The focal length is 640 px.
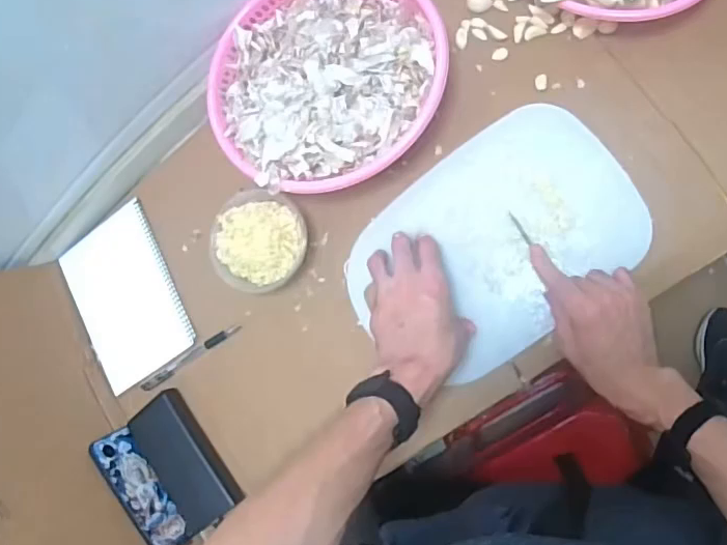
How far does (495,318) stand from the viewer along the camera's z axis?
64.6 cm

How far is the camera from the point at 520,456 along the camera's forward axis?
0.95 meters

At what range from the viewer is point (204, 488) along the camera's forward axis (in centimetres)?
68.4

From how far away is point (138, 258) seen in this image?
2.486 ft

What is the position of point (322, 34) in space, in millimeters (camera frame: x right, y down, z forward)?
(-48, -252, 635)

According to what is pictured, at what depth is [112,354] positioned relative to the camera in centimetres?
75.2

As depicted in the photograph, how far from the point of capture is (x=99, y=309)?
765 mm

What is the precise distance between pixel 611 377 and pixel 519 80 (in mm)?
337

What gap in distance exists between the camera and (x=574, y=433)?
92.6 centimetres

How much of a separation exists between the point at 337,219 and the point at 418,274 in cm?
13.9

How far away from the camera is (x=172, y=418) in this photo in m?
0.71

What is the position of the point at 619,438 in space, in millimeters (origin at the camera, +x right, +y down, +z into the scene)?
(391, 246, 896)

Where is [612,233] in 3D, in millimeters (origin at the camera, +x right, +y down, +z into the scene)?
(248, -47, 615)

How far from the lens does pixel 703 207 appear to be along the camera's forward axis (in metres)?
0.60
